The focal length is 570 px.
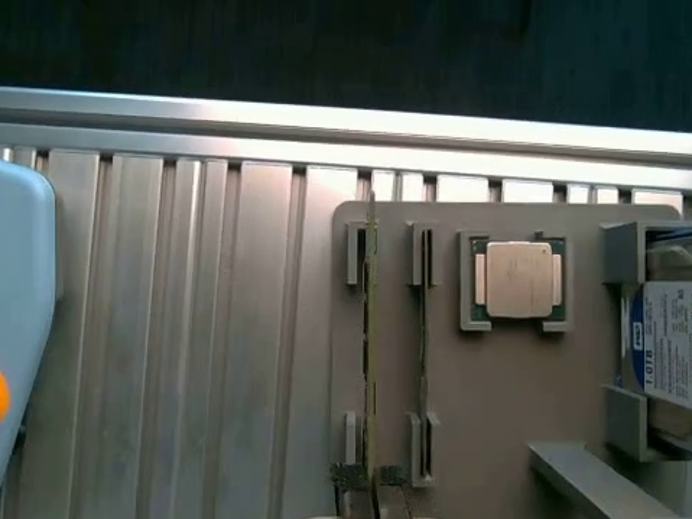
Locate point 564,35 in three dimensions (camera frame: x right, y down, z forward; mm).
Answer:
(475, -487, 1234)

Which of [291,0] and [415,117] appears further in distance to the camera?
[291,0]

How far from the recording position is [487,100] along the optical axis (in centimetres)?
121.8

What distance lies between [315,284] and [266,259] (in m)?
0.033

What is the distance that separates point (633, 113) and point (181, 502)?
123.1cm

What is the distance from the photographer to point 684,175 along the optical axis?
349mm

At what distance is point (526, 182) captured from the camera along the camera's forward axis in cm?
34.8

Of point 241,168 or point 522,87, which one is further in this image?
point 522,87

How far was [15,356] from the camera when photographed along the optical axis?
30.0cm

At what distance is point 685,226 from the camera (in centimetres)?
29.6

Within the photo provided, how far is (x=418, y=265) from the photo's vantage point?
315mm

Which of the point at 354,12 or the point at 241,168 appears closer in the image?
the point at 241,168

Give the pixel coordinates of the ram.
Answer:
(370, 340)

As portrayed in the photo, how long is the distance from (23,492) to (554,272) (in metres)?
0.338

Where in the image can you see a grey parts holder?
(490, 414)

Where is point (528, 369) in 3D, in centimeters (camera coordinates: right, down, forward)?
(10.7, 6.5, 33.4)

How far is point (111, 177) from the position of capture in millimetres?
348

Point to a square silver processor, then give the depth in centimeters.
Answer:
(517, 279), 32.3 centimeters

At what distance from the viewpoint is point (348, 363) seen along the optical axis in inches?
13.23

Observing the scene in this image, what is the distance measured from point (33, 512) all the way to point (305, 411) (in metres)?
0.173
